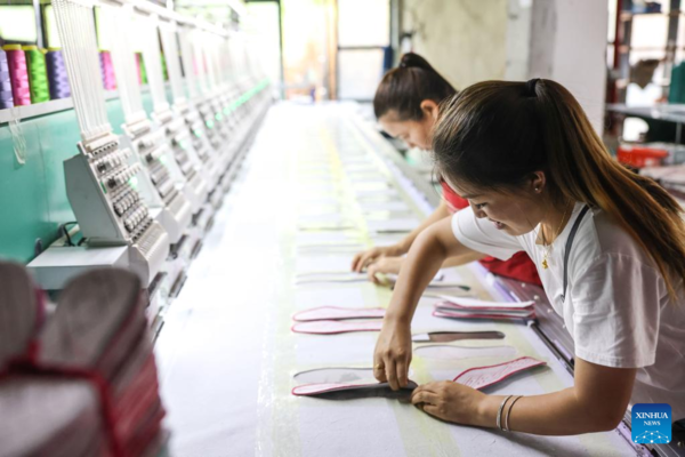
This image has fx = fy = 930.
the thread spool near (37, 74) estimated length (m): 0.14
the white t-shirt near (603, 299) ↔ the necklace chain near (556, 234) distance (m): 0.17
the woman in red top near (416, 128) real width (m): 0.35
which nearer the woman in red top near (416, 128) vs the white t-shirt: white t-shirt
